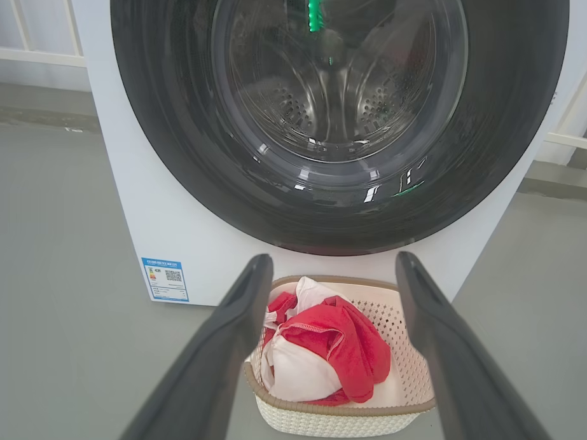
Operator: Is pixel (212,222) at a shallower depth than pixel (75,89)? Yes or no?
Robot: yes
